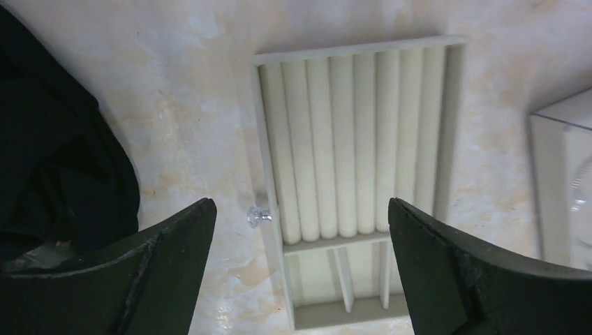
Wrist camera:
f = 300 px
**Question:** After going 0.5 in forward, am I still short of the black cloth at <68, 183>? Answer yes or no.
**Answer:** yes

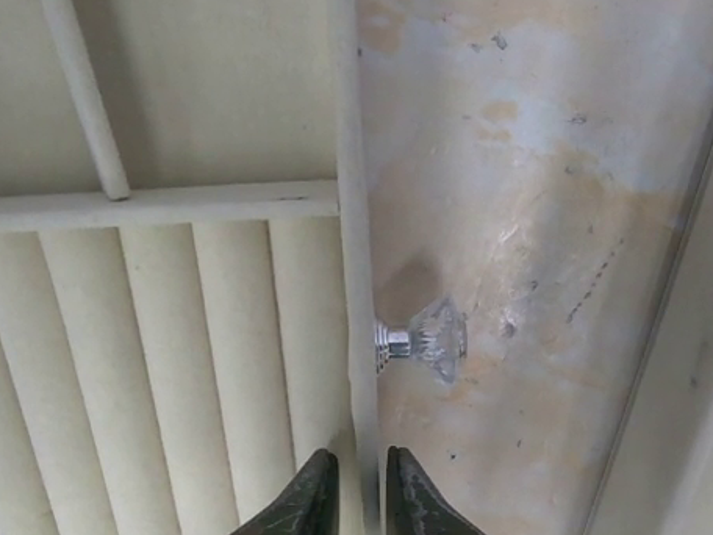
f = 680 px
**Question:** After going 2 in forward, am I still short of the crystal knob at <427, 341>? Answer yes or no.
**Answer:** no

